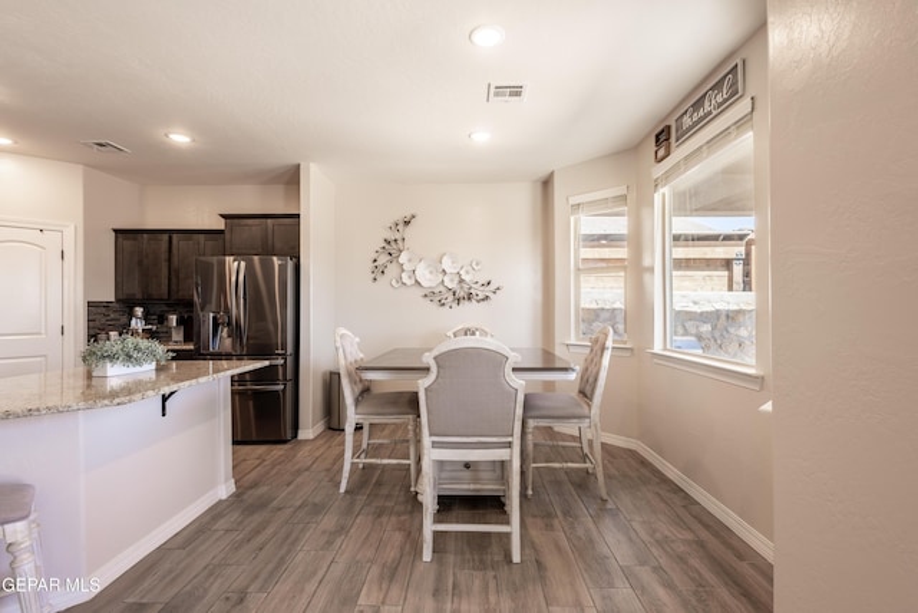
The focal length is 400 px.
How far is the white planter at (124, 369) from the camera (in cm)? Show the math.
Edges: (91, 370), (155, 369)
Real size: about 30.4 cm
Size in the image = sqrt((155 - 91)^2 + (370 - 369)^2) = 64 px
Depth = focal length * real size / size in the image = 400 * 30.4 / 64 = 190.0 cm
